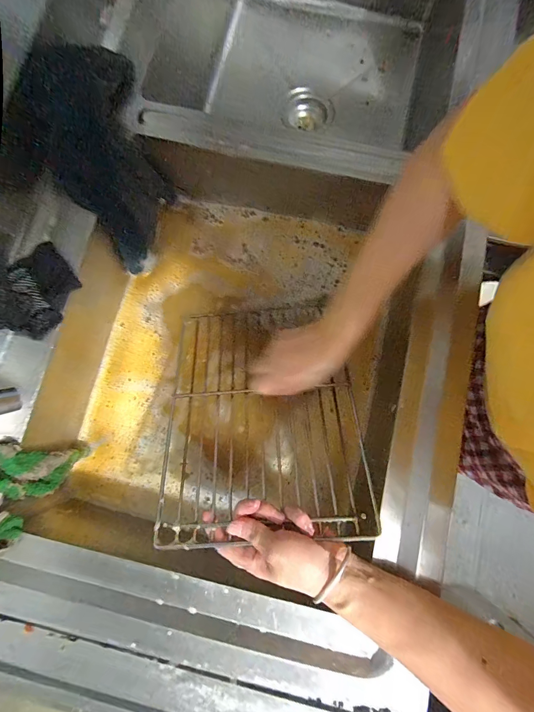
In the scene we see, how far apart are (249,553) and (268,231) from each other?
1.527 feet

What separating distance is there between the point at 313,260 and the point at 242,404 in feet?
0.86

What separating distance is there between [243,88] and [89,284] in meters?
0.62

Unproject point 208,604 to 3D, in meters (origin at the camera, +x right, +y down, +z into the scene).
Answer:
(-0.061, 0.257, 0.328)

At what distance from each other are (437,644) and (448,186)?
1.330 feet

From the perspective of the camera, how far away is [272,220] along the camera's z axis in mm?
534

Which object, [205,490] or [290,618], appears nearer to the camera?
[290,618]

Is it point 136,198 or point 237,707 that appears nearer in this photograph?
point 237,707

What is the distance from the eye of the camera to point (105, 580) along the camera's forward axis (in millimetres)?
335

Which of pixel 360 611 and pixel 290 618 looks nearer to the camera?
pixel 360 611

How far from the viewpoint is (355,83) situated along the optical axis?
72.1 cm

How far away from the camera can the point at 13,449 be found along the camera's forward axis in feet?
1.14

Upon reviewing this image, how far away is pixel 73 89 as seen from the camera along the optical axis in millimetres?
445

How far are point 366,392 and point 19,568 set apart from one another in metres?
0.44

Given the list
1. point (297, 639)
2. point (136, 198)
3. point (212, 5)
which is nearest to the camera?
point (297, 639)

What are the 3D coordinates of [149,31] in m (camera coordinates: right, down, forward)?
(-0.288, -0.790, 0.771)

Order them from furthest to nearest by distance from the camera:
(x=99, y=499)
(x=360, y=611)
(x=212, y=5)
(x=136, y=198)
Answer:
1. (x=212, y=5)
2. (x=136, y=198)
3. (x=99, y=499)
4. (x=360, y=611)

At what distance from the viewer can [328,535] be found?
0.33m

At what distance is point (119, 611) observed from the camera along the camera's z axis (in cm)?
32.5

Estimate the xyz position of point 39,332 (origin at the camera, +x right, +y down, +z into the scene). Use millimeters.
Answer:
(-274, -28, 381)

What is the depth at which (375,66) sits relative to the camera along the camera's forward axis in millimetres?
701

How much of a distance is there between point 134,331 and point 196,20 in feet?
2.64

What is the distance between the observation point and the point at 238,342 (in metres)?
0.50
